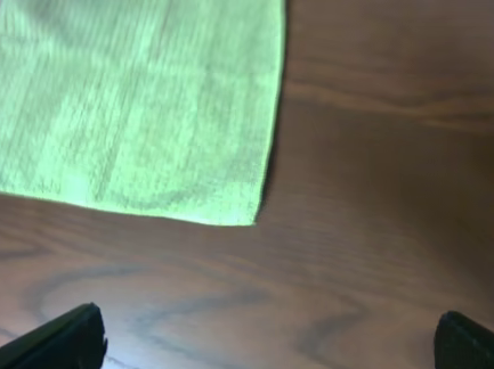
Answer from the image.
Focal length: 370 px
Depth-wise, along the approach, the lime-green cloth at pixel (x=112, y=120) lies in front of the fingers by 10.7 inches.
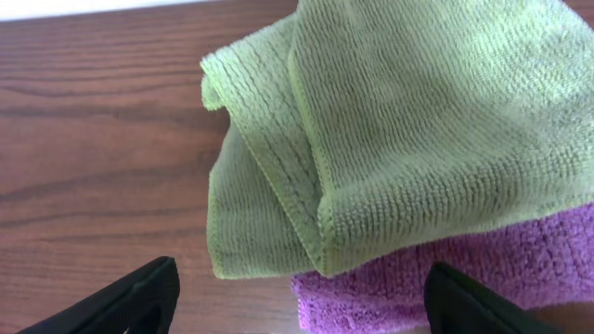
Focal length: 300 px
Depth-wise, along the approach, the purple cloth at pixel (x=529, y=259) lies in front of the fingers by 1.0 inches.
